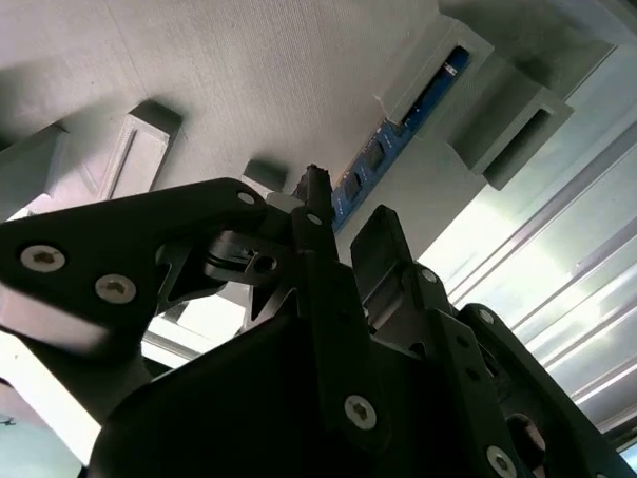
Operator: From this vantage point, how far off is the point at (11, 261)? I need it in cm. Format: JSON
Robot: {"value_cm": 6.5}
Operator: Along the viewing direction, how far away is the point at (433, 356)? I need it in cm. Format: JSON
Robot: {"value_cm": 9.1}
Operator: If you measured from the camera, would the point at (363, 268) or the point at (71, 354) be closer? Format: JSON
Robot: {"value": "point at (71, 354)"}
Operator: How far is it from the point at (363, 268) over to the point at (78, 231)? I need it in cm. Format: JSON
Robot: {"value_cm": 8.8}
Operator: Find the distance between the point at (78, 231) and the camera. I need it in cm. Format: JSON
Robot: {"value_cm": 7.7}
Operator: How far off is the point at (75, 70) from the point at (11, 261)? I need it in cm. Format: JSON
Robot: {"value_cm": 11.9}
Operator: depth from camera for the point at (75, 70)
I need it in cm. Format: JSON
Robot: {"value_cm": 15.4}
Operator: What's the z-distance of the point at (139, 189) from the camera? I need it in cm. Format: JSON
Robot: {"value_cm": 17.0}
